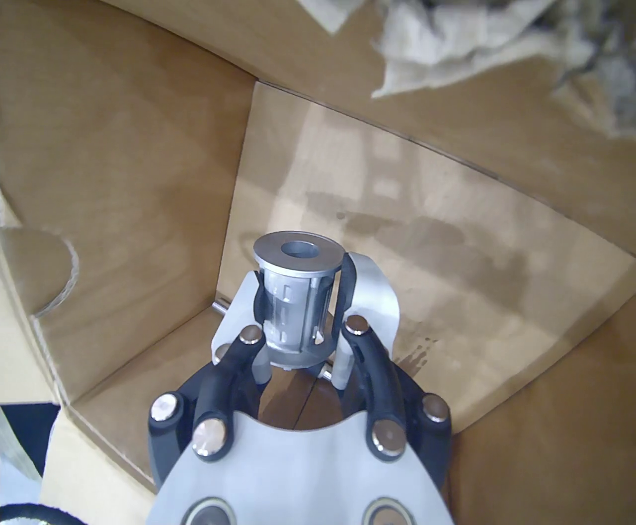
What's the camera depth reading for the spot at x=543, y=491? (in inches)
5.1
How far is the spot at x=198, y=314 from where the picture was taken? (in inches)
10.0
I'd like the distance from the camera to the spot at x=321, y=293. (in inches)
4.4
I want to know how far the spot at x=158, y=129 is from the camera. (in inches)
4.7
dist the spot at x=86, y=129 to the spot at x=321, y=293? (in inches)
4.8
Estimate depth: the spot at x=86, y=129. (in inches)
3.6
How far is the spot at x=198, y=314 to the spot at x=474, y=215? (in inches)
10.3
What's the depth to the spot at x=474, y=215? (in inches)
6.0
